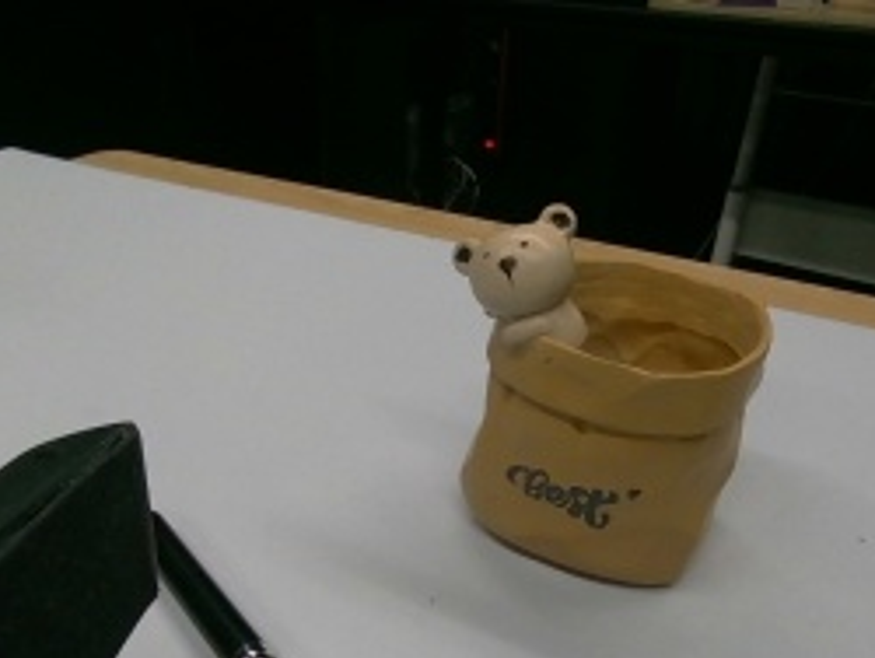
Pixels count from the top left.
Would a gripper nudging the tan sack-shaped pot at [600, 456] straight to the image's closest side edge push it left or right?
Answer: right
To look directly at the tan sack-shaped pot at [600, 456], should a person facing the camera head-on turn right or left?
Answer: left
